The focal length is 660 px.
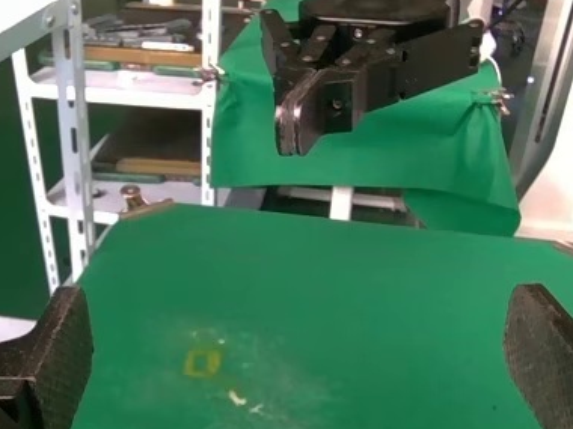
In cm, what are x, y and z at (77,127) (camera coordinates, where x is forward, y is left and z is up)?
(65.0, 20.8, 8.7)

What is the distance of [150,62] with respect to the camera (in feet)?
5.066

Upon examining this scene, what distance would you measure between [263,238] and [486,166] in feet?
2.381

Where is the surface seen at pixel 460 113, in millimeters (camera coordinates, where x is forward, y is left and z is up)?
(1338, -343, 198)

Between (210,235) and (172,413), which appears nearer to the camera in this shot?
(172,413)

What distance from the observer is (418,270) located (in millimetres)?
722

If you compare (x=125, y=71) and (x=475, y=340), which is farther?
(x=125, y=71)

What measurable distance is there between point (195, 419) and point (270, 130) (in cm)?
93.1

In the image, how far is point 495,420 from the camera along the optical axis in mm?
545

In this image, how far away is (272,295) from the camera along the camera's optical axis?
26.03 inches

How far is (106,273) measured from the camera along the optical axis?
2.198 ft

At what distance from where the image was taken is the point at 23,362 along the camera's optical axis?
12.0 cm

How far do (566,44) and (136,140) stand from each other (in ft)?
3.854

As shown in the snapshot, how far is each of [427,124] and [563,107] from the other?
2.118 feet

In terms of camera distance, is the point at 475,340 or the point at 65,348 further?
the point at 475,340

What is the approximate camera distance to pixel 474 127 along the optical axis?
133.8cm

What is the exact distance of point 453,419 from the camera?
542mm

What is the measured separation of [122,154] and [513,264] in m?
1.291

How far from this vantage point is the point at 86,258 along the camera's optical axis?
71.4 cm

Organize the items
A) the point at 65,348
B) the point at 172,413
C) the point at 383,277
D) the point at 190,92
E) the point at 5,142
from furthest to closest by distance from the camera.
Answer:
the point at 5,142 → the point at 190,92 → the point at 383,277 → the point at 172,413 → the point at 65,348

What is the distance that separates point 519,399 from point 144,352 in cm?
33.1

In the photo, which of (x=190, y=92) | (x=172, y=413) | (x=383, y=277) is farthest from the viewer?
(x=190, y=92)

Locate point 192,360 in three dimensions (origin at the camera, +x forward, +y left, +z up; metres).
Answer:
(0.571, 0.084, -0.130)
